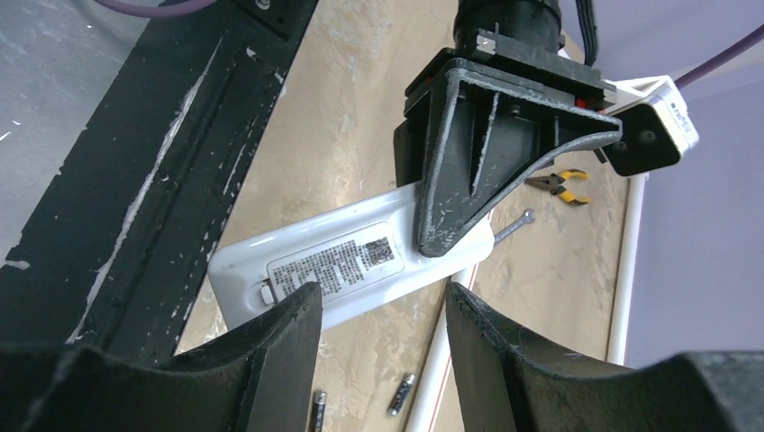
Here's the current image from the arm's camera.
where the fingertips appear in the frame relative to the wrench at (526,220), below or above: below
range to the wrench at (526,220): 21.4 inches
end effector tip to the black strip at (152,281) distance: 8.3 inches
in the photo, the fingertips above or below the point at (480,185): below
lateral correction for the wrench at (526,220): right
